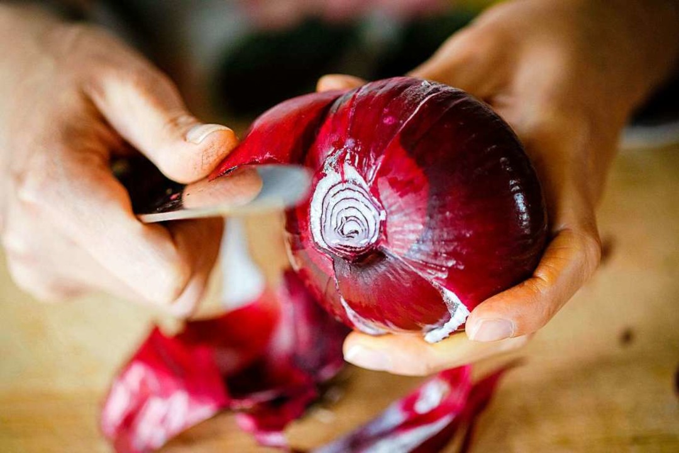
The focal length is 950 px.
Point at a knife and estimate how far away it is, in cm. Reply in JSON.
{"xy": [212, 193], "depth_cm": 30.7}
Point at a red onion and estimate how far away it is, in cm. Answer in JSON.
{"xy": [403, 202], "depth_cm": 26.8}
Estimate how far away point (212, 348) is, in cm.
39.7
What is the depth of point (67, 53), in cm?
40.2
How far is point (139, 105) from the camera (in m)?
0.357
